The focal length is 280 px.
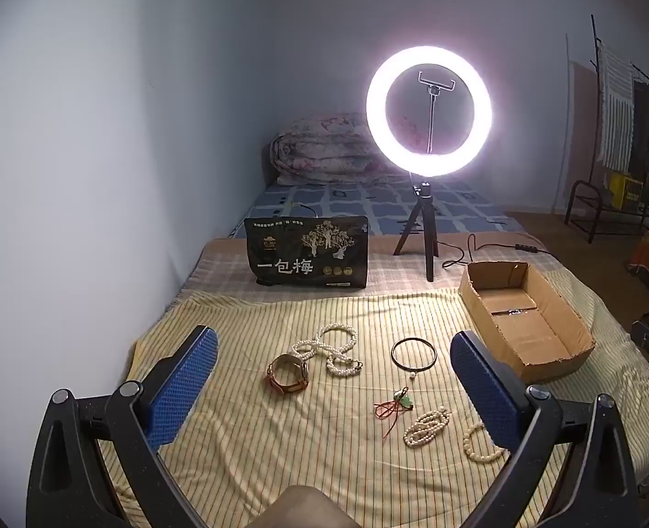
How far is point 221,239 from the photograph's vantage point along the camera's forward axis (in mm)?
749

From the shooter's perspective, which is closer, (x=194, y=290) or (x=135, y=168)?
(x=135, y=168)

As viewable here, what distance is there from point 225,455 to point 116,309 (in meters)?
0.284

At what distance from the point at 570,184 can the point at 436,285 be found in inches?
88.03

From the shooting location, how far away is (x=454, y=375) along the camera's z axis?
0.356 m

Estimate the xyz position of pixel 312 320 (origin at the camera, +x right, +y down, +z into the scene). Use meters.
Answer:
(-0.021, 0.098, 0.480)

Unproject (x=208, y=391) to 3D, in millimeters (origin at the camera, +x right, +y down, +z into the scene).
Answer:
(-165, 182, 350)

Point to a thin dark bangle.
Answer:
[414, 353]

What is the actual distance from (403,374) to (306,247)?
0.958 feet

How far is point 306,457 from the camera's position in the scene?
276 mm

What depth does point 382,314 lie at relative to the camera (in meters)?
0.489

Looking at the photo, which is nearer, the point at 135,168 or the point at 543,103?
the point at 135,168

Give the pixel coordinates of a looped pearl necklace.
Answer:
(333, 348)

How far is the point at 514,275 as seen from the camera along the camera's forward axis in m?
0.496

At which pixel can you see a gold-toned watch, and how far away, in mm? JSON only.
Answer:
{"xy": [287, 373], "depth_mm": 386}

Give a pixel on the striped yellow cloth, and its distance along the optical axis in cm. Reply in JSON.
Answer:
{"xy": [312, 456], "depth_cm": 27.7}

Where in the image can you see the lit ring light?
(429, 111)

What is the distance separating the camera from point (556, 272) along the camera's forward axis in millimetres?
531

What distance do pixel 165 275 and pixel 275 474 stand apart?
1.429 ft

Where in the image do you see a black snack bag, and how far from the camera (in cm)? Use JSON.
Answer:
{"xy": [308, 254], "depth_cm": 54.4}

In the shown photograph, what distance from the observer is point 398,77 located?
16.13 inches

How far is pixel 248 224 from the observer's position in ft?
1.734
